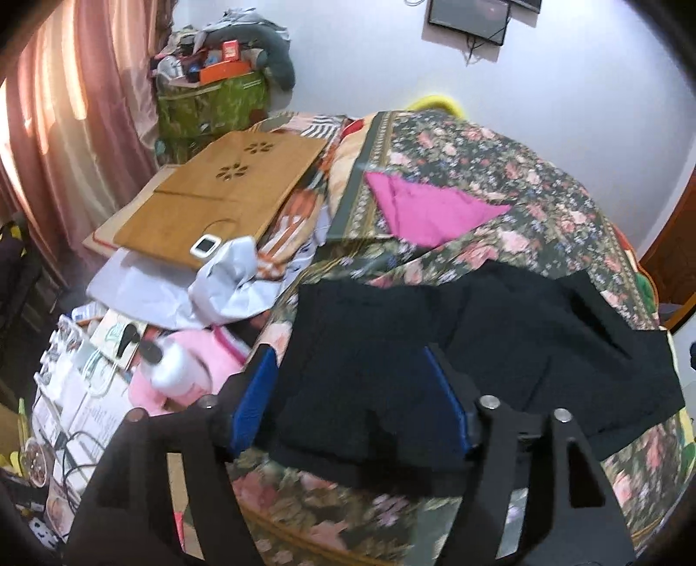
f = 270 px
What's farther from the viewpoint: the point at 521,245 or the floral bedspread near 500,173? floral bedspread near 500,173
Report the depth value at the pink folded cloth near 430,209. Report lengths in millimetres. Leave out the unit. 459
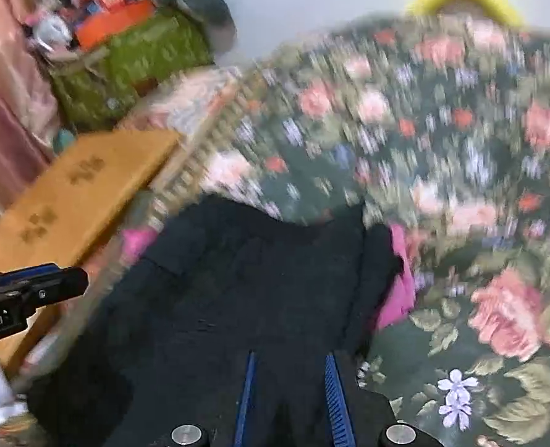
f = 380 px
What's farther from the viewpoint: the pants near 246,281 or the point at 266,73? point at 266,73
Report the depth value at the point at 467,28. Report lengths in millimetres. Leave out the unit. 437
